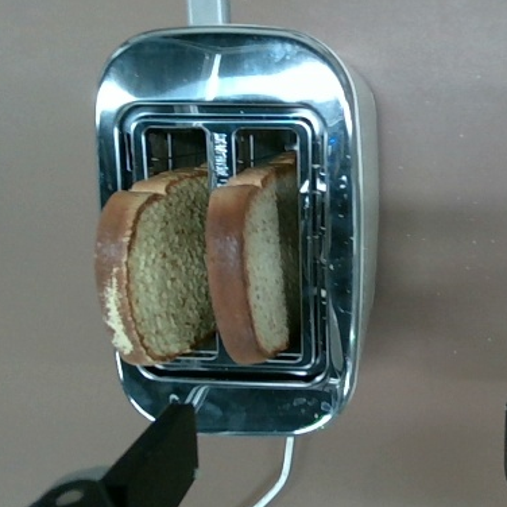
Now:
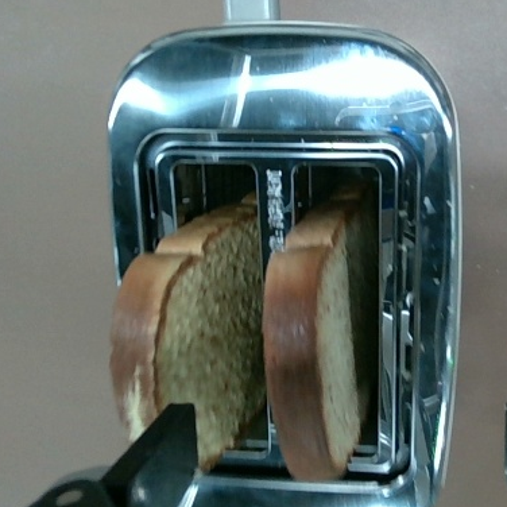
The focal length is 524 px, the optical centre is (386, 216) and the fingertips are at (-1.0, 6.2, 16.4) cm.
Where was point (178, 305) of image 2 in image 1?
[146, 227]
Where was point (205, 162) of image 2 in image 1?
[169, 128]
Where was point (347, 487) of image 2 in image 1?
[277, 384]
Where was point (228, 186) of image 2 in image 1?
[190, 154]
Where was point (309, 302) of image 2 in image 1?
[239, 220]
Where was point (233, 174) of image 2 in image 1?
[194, 144]
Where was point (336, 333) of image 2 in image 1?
[264, 252]
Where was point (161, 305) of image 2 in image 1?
[132, 223]
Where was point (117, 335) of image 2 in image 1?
[100, 245]
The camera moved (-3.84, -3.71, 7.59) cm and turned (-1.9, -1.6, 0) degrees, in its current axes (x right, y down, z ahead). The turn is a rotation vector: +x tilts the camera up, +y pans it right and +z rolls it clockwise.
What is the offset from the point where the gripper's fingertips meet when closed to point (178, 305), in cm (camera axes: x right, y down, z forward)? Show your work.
Same point in image 1: (146, 227)
Lens distortion: small
Without the rotation = (146, 227) rotated by (1.9, 1.6, 0) degrees = (164, 210)
Shift in y = 210 − 305 = -95 px
Pixels from centre = 210 − 216 = -6 px
Depth = (focal length × move down − pixels from centre × move ahead) ÷ shift = (524 × (-3.71) − (-6) × 7.59) ÷ (-95) = (-1944.04 − (-45.54)) ÷ (-95) = -1898.5 ÷ (-95) = 20.0 cm
Right of the camera = (x − centre x) × depth ÷ focal length = (178 − 386) × 20.0 ÷ 524 = -7.9 cm
Down from the camera = (y − centre y) × depth ÷ focal length = (305 − 216) × 20.0 ÷ 524 = 3.4 cm
Offset = (right, down, depth) − fingertips = (-7.9, 3.4, 20.0) − (-1.0, 6.2, 16.4) = (-6.9, -2.8, 3.6) cm
Would closing now pinch that exact spot? no
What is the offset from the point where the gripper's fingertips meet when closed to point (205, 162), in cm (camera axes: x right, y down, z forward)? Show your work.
Same point in image 1: (169, 128)
Lens distortion: small
Without the rotation = (169, 128) rotated by (1.9, 1.6, 0) degrees = (185, 111)
Shift in y = 111 − 162 = -51 px
Pixels from centre = 111 − 216 = -105 px
Depth = (focal length × move down − pixels from centre × move ahead) ÷ shift = (524 × (-3.71) − (-105) × 7.59) ÷ (-51) = (-1944.04 − (-796.95)) ÷ (-51) = -1147.09 ÷ (-51) = 22.5 cm
Right of the camera = (x − centre x) × depth ÷ focal length = (205 − 386) × 22.5 ÷ 524 = -7.8 cm
Down from the camera = (y − centre y) × depth ÷ focal length = (162 − 216) × 22.5 ÷ 524 = -2.3 cm
Offset = (right, down, depth) − fingertips = (-7.8, -2.3, 22.5) − (-1.0, 6.2, 16.4) = (-6.8, -8.5, 6.1) cm
Would closing now pinch that exact spot? no
